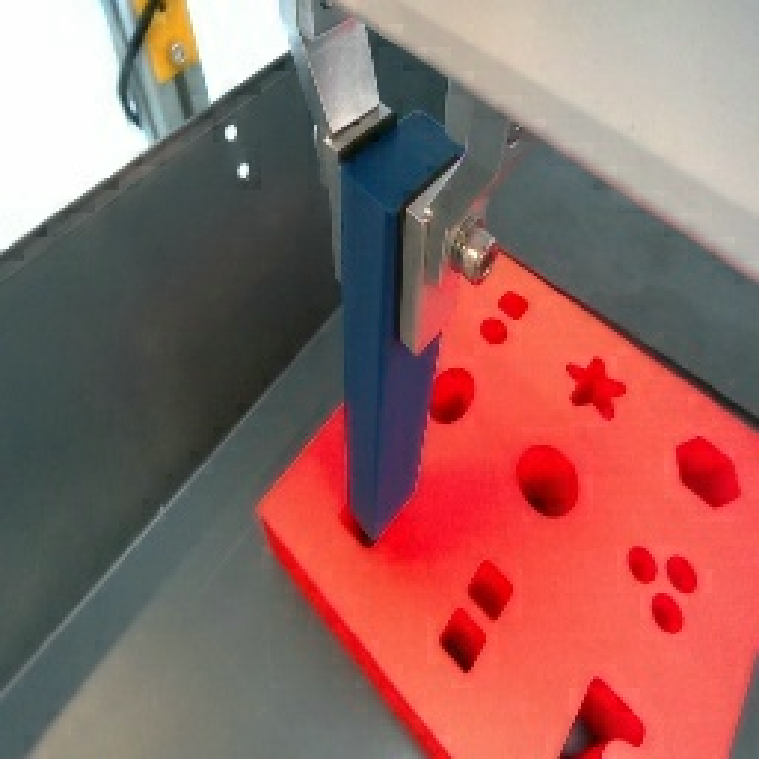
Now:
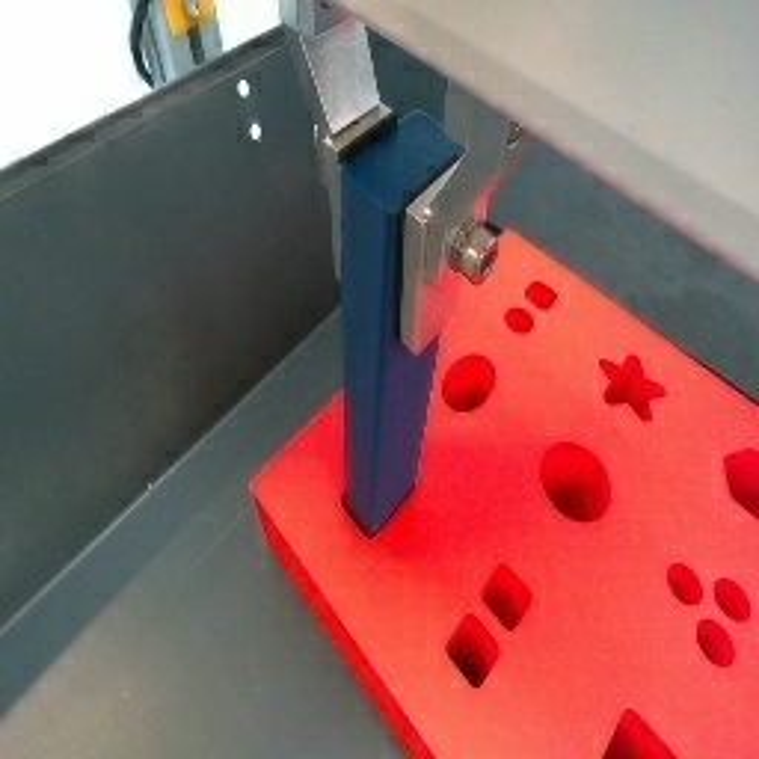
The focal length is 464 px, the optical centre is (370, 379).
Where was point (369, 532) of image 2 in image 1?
[370, 538]
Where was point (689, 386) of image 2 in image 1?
[646, 384]
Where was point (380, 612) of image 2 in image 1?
[381, 613]
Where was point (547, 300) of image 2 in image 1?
[519, 310]
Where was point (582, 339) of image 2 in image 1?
[552, 345]
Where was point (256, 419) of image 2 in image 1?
[255, 437]
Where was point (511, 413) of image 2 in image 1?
[489, 421]
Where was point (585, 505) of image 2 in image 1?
[556, 501]
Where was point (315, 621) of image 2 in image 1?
[321, 621]
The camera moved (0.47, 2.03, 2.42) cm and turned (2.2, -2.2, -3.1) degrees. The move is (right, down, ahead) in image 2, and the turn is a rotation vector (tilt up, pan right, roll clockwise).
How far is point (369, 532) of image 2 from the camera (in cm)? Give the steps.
In image 1: (370, 538)
Lens distortion: small, but non-square pixels can throw off triangulation
Depth ≈ 22.0 cm
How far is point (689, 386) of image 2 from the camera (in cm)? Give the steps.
In image 1: (646, 384)
Lens distortion: small
Without the rotation = (646, 384) rotated by (-2.2, 2.2, 3.1) degrees = (670, 418)
Disparity in y = 418 − 386 = 32 px
Pixels from centre = 418 − 379 = 39 px
Depth = (focal length × move down − pixels from centre × move ahead) / disparity = (464 × 2.03 − 39 × 2.42) / 32 = (941.92 − 94.38) / 32 = 847.54 / 32 = 26.5 cm
